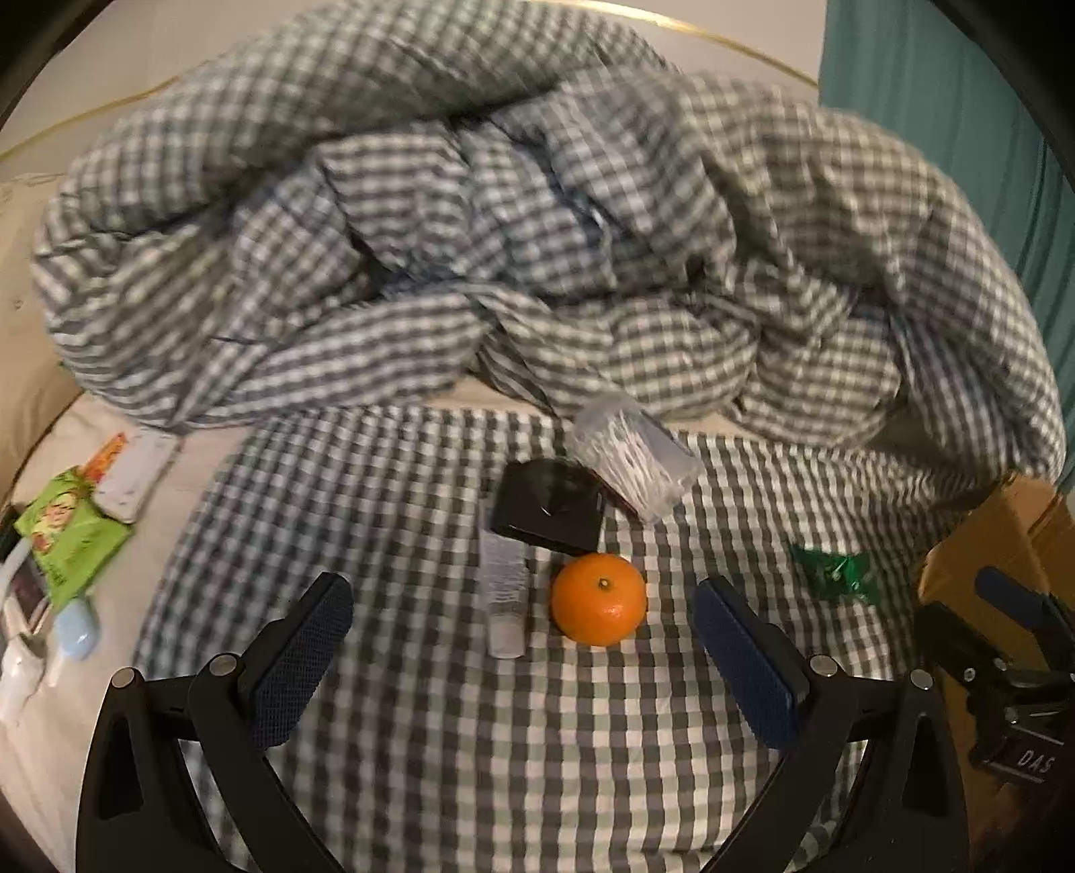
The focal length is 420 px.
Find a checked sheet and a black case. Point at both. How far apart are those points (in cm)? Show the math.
Checked sheet: at (469, 739), depth ≈ 18.3 cm
Black case: at (548, 506), depth ≈ 25.5 cm
Gap in the image plane ≈ 12.7 cm
Depth gap = 25.5 - 18.3 = 7.2 cm
Straight-line distance = √(gap in the image plane² + depth gap²) = √(12.7² + 7.2²) = 14.6 cm
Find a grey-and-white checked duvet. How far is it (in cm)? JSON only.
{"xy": [537, 222], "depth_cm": 27.8}
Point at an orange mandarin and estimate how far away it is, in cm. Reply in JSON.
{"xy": [599, 599], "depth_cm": 21.2}
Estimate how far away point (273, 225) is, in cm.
24.0
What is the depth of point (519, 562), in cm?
25.6
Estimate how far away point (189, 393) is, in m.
0.267
